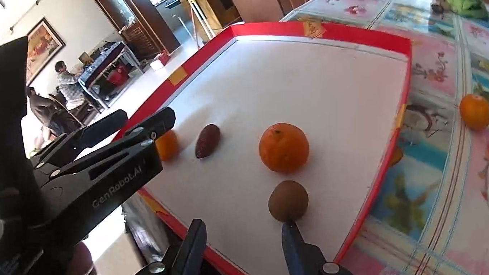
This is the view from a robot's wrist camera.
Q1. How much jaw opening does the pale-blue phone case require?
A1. Pale-blue phone case not found.

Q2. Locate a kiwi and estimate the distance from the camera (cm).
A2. [288, 201], 11.5 cm

